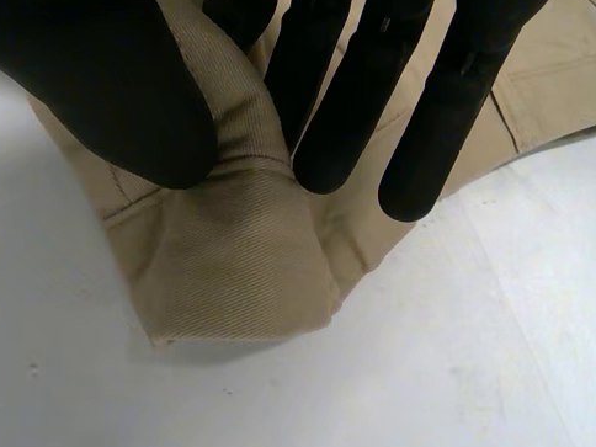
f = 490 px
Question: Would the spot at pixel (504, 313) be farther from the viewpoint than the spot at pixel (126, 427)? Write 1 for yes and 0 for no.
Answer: 1

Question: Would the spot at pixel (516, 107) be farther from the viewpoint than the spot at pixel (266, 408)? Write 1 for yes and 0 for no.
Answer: 1

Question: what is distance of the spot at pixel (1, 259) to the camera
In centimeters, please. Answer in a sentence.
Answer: The depth of the spot at pixel (1, 259) is 11.8cm.

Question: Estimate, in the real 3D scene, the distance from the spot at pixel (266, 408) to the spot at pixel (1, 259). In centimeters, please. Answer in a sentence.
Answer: The direct distance between the spot at pixel (266, 408) and the spot at pixel (1, 259) works out to 8.5cm.

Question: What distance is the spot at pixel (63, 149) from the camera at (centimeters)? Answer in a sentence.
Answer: The distance between the lens and the spot at pixel (63, 149) is 13.2cm.

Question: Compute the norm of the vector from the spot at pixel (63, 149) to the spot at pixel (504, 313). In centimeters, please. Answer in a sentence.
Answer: In the real scene, the spot at pixel (63, 149) and the spot at pixel (504, 313) are separated by 18.8cm, point to point.

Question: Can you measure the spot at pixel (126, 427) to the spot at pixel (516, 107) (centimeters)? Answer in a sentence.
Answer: The direct distance between the spot at pixel (126, 427) and the spot at pixel (516, 107) works out to 24.4cm.

